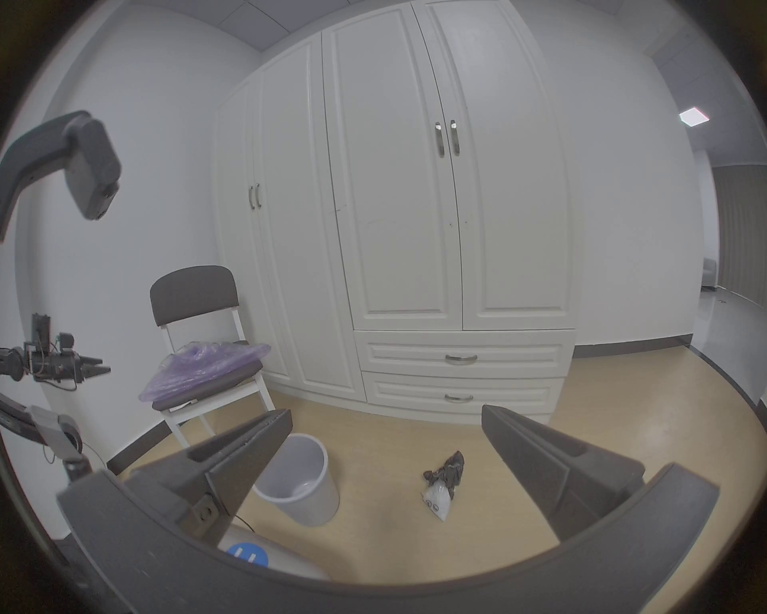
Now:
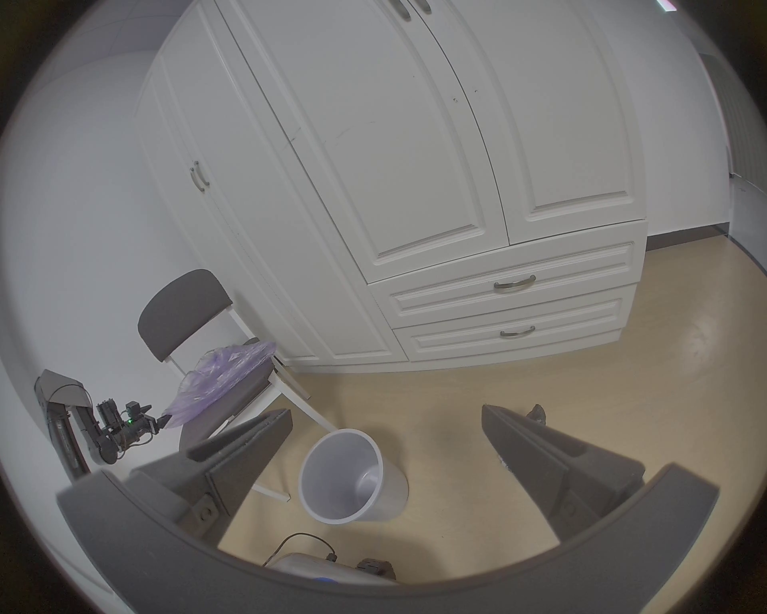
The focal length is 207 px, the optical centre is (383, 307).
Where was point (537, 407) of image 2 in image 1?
[457, 454]
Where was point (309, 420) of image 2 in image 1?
hidden
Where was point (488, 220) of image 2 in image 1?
[451, 309]
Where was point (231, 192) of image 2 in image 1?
[276, 223]
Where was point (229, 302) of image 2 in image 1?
[236, 304]
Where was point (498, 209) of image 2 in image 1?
[459, 303]
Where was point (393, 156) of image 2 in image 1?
[400, 249]
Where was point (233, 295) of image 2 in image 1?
[240, 300]
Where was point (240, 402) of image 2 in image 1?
[226, 384]
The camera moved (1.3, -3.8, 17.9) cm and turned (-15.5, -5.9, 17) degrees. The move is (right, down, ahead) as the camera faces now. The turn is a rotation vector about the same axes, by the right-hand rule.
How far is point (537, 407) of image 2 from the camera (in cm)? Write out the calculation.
Same point in image 1: (457, 454)
Lens distortion: too large to triangulate
Depth: about 37.2 cm
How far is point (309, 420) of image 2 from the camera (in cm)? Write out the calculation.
Same point in image 1: hidden, so can't triangulate
Depth: about 84.8 cm
